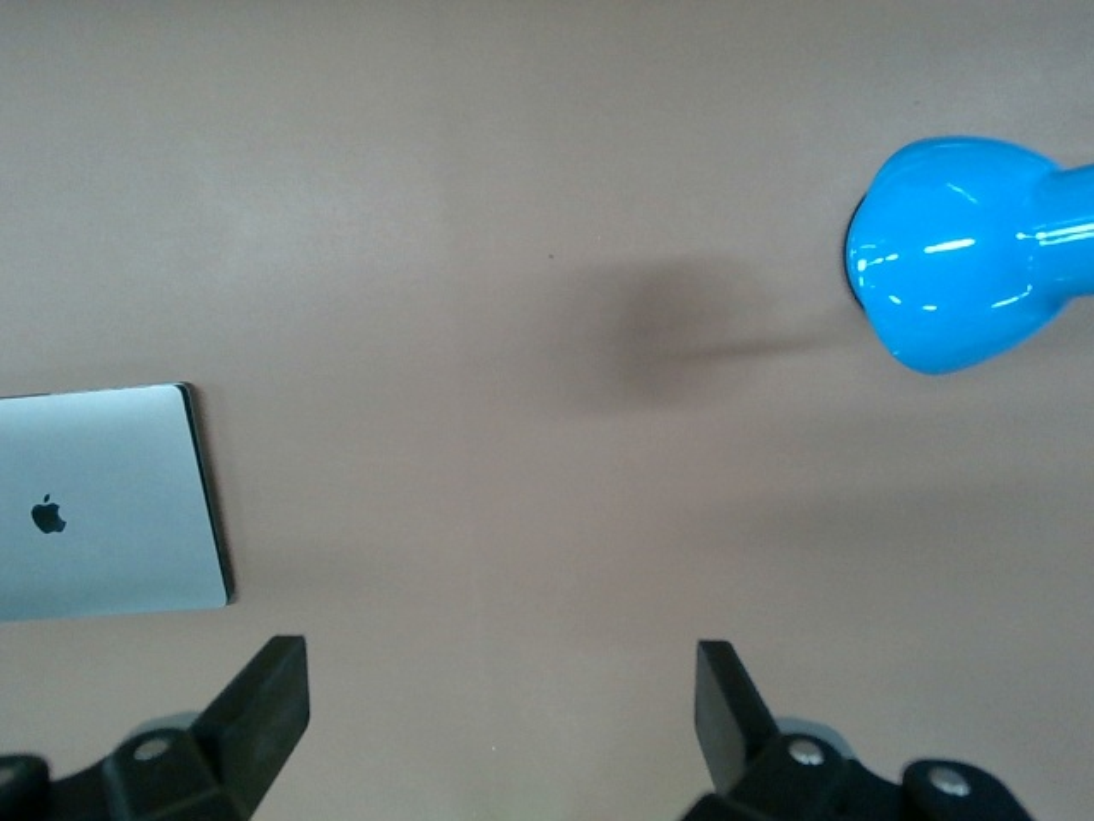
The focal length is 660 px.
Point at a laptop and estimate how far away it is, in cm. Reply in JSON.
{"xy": [108, 520], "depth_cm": 59.8}
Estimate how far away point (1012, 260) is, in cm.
27.7
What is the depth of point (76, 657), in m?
0.634
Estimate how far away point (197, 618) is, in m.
0.622
